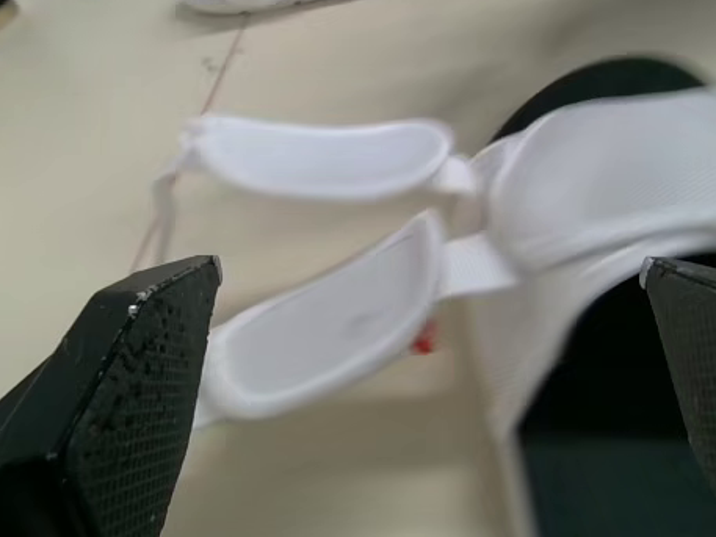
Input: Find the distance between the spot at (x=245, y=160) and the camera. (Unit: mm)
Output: About 182 mm.
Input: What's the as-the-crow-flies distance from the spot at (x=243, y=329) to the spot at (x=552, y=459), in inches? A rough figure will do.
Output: About 4 in.
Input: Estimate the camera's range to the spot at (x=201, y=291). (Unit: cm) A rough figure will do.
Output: About 9 cm.
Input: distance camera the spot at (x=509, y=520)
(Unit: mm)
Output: About 166 mm.
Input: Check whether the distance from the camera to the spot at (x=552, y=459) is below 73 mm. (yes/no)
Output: No.
